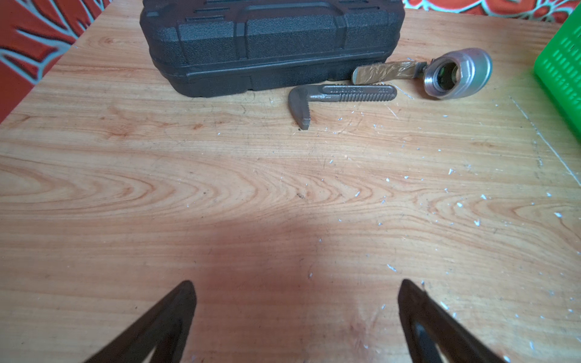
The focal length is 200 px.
Where, left or right, would the metal socket located at [456, 73] be in a left-right mirrored copy of the picture?
Left

Which side, left or right, should the arm veer to deliberately nudge the metal socket located at [456, 73]?
Right

